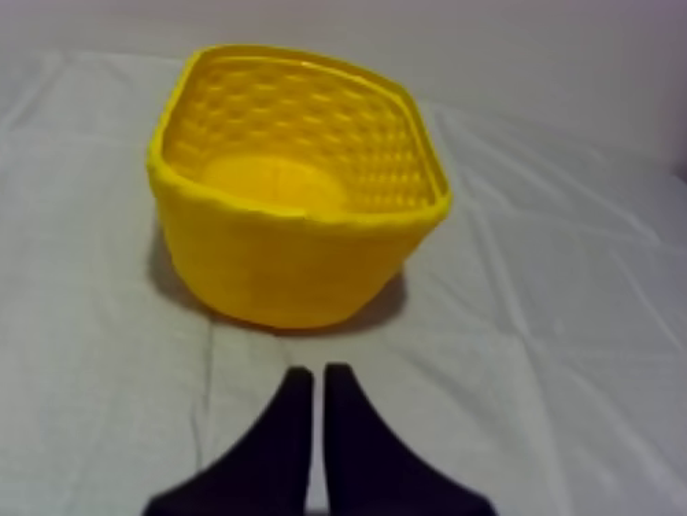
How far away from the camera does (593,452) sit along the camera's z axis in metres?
0.325

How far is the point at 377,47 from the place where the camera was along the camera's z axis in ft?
2.033

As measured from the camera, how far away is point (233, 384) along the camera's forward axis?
0.304 meters

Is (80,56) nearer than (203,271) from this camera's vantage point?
No

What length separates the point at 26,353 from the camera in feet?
0.910

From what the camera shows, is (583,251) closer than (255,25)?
Yes

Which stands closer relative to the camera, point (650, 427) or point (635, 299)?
point (650, 427)

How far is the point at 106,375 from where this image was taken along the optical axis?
11.19 inches

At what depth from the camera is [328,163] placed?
1.554 feet

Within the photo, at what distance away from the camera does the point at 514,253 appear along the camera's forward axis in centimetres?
46.9

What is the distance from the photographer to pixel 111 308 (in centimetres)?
32.0

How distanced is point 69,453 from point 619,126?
2.621ft

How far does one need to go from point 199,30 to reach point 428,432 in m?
0.515

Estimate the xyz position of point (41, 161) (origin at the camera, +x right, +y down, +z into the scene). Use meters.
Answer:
(-0.260, -0.084, 0.402)

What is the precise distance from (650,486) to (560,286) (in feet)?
0.650

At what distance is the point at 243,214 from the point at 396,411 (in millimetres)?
154

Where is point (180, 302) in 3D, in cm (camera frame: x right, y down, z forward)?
(-10.7, 2.9, 33.8)

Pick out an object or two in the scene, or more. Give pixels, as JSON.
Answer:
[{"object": "basket", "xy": [294, 195]}]
